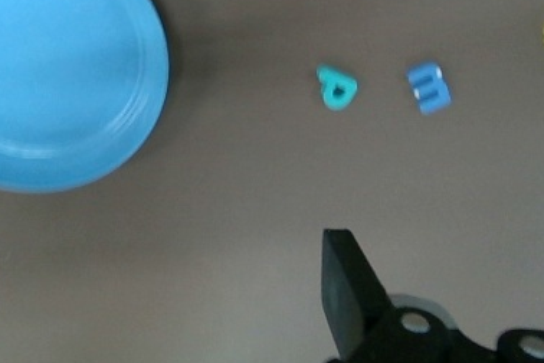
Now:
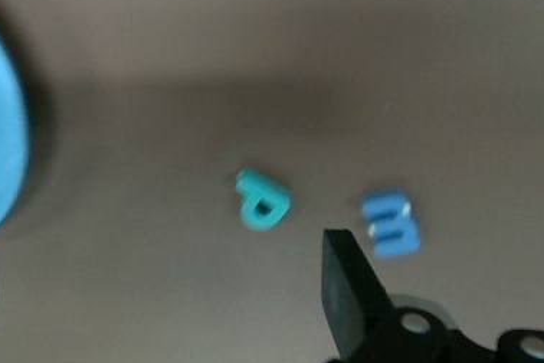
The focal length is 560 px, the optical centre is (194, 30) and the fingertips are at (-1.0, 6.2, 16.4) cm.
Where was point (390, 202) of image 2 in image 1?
[426, 70]
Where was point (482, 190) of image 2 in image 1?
[487, 50]
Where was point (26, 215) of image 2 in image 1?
[166, 121]
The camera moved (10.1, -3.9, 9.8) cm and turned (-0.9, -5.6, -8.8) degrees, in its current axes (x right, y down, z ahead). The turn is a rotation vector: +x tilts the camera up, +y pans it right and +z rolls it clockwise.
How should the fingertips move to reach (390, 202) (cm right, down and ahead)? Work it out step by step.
In image 1: (426, 70)
Lens distortion: small
With the camera's turn undone = (426, 70) rotated by (0.9, 5.6, 8.8) degrees = (484, 104)
Disparity in y = 104 - 202 = -98 px
Pixels from centre = 104 - 30 = 74 px
Depth = (focal length * move down - pixels from centre * move ahead) / disparity = (560 * (-3.9) - 74 * 9.8) / (-98) = (-2184 - 725.2) / (-98) = -2909.2 / (-98) = 29.7 cm
Right of the camera = (x - centre x) * depth / focal length = (390 - 194) * 29.7 / 560 = 10.4 cm
Down from the camera = (y - centre y) * depth / focal length = (202 - 30) * 29.7 / 560 = 9.1 cm
From the fingertips = (right, down, depth) - fingertips = (10.4, 9.1, 29.7) - (-1.0, 6.2, 16.4) = (11.4, 2.9, 13.3) cm
Between the fingers? no
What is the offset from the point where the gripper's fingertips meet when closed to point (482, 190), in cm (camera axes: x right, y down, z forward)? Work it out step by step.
In image 1: (487, 50)
Lens distortion: small
With the camera's turn undone = (487, 50) rotated by (0.9, 5.6, 8.8) degrees = (554, 94)
Disparity in y = 94 - 190 = -96 px
Pixels from centre = 94 - 30 = 64 px
Depth = (focal length * move down - pixels from centre * move ahead) / disparity = (560 * (-3.9) - 64 * 9.8) / (-96) = (-2184 - 627.2) / (-96) = -2811.2 / (-96) = 29.3 cm
Right of the camera: about 15.3 cm
Down from the camera: about 8.5 cm
From the fingertips = (right, down, depth) - fingertips = (15.3, 8.5, 29.3) - (-1.0, 6.2, 16.4) = (16.3, 2.3, 12.9) cm
Between the fingers? no
